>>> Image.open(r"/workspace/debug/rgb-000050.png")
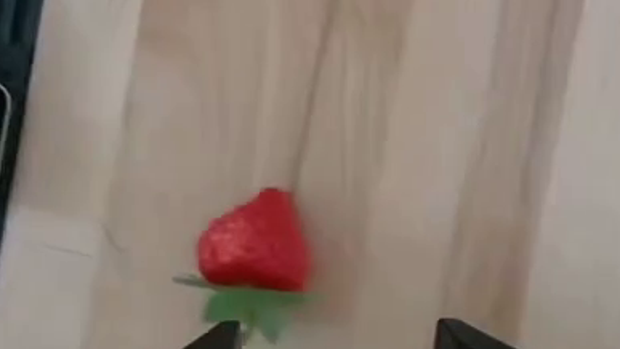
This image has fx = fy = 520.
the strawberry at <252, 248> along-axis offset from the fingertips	0.043 metres
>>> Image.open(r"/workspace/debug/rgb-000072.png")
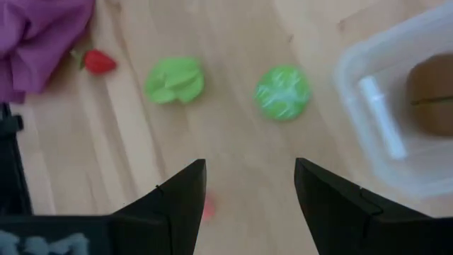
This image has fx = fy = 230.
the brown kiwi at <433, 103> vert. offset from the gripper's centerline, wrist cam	0.015 metres up
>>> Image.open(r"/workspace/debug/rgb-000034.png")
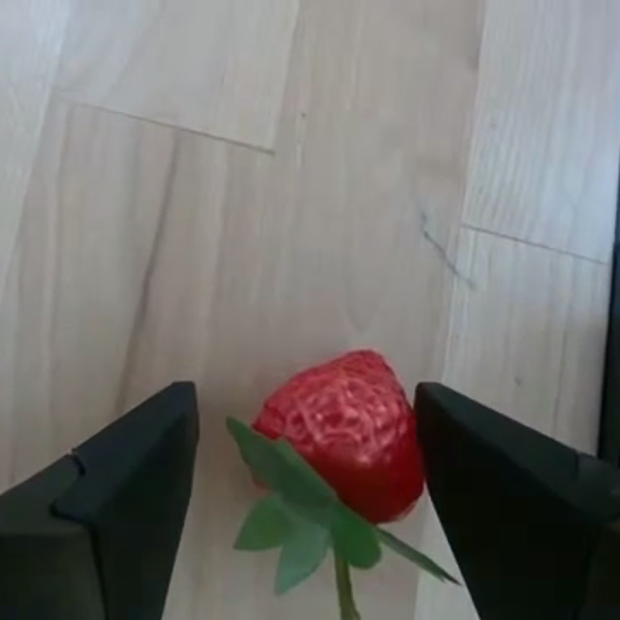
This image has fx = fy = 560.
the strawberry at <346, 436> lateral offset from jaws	0.005 metres to the right
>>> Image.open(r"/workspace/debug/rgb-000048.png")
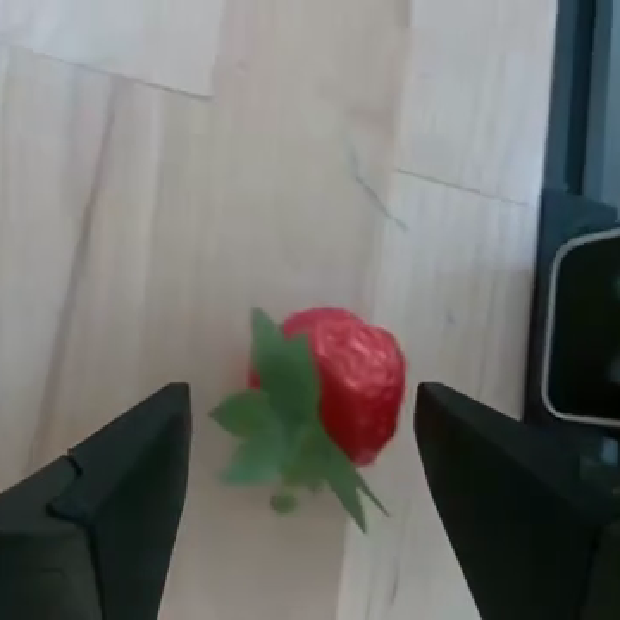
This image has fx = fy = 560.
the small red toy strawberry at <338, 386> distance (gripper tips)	0.008 metres
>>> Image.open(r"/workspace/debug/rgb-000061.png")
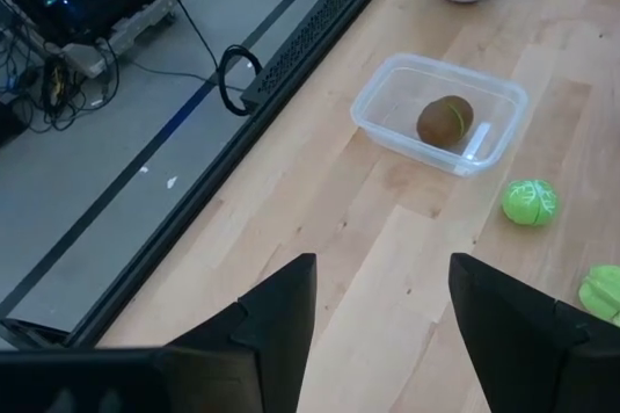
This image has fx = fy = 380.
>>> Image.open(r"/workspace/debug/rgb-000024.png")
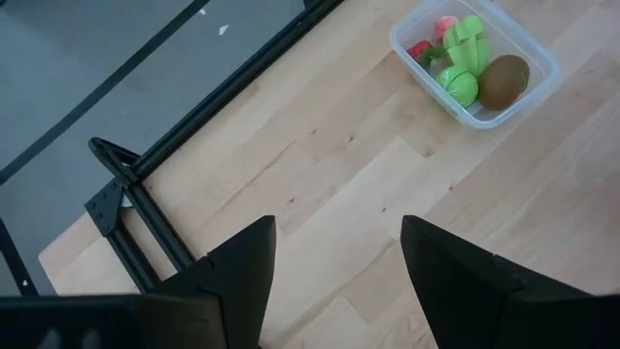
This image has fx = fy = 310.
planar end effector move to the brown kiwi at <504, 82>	0.206 metres to the right, then 0.037 metres up
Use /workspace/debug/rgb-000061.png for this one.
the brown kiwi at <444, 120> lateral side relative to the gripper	right
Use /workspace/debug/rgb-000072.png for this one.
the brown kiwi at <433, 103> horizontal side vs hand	right
